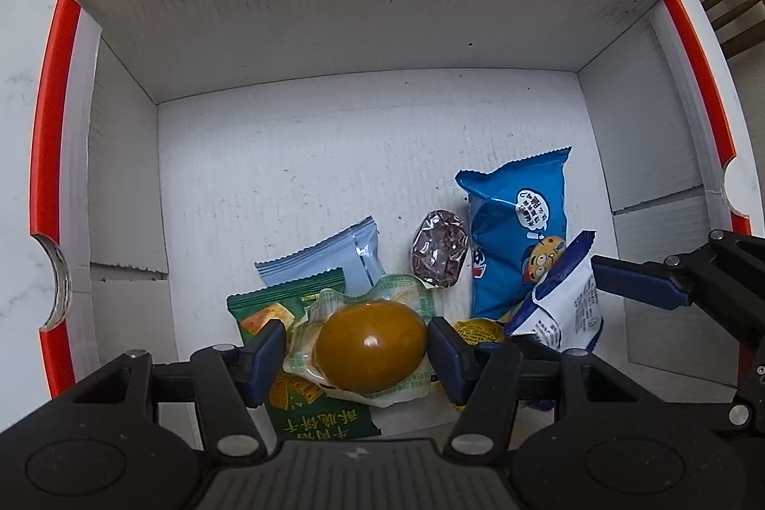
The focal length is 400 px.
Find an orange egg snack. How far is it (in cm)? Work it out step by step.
Position in the image: (370, 344)
Edge pixels: (315, 347), (425, 347)
Span in the image = 425 - 315 = 110 px
Actual span: about 4.0 cm
Distance from the camera = focal length * actual span / span in the image = 400 * 4.0 / 110 = 14.5 cm
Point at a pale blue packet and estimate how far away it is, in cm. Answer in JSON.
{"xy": [352, 250], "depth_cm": 18.0}
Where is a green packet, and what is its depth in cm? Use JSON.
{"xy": [302, 412], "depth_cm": 17.0}
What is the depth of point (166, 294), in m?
0.188
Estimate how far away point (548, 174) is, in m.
0.180
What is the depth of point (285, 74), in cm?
20.4
